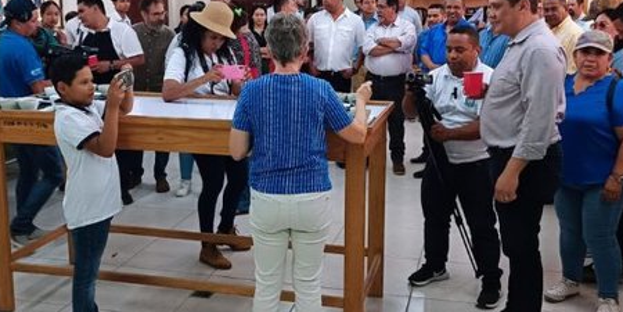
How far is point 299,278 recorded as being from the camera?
2.36 metres

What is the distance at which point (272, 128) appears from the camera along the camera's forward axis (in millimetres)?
2223

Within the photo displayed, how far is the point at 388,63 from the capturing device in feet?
17.3

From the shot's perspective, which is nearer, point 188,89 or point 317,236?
point 317,236

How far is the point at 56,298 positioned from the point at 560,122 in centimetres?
219

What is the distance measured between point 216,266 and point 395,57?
96.6 inches

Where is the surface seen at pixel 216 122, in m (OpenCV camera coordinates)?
(-0.35, -0.12, 2.58)

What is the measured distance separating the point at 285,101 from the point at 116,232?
162cm

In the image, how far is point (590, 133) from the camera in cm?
274

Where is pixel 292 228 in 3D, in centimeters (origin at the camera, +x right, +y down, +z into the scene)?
(-6, 23, 229)

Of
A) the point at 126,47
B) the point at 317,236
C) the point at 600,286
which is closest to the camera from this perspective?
the point at 317,236

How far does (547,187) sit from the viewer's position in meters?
2.50

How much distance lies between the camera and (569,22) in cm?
429

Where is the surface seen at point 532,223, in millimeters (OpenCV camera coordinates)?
(754, 231, 2574)

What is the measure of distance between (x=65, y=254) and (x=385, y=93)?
2.70 m

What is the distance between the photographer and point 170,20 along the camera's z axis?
10551 mm

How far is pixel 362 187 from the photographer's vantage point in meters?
2.57

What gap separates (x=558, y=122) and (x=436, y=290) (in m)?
1.00

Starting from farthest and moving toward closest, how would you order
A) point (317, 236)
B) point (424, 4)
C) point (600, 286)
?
point (424, 4), point (600, 286), point (317, 236)

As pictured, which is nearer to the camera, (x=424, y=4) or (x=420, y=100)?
(x=420, y=100)

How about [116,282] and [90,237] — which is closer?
[90,237]

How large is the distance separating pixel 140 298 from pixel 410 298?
3.85 feet

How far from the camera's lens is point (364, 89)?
258 centimetres
